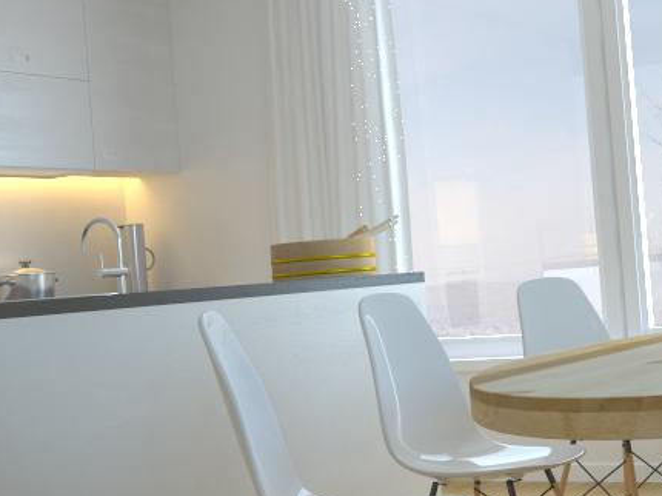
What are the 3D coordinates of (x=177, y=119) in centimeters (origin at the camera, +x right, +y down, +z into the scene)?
(-77, -65, 701)

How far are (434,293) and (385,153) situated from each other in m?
0.69

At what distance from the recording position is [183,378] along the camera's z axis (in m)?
3.89

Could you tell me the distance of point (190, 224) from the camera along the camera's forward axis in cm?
698

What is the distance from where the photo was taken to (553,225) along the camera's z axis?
19.5 ft

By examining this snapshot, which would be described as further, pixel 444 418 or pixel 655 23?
pixel 655 23

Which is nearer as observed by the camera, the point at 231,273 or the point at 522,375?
the point at 522,375

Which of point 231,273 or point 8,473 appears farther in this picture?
point 231,273

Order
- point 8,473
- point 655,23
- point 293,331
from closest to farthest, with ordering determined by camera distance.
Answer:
point 8,473, point 293,331, point 655,23

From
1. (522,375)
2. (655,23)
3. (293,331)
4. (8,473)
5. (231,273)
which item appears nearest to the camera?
(522,375)

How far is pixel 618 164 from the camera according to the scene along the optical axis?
5.72m

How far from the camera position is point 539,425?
2.17 m

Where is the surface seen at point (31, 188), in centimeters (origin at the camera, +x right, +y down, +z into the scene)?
(-143, -29, 671)

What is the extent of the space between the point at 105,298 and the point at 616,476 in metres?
2.83

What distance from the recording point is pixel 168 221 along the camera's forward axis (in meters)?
7.06

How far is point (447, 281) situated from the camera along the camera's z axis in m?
6.25

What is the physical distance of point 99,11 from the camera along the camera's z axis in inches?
261

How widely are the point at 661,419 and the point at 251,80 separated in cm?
491

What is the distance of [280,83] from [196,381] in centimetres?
289

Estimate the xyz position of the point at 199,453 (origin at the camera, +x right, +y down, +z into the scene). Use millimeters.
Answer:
(-370, 583, 3920)

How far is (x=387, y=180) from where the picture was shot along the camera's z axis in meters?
6.21

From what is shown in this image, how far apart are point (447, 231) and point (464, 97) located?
0.62 metres

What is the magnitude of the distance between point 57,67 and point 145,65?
59cm
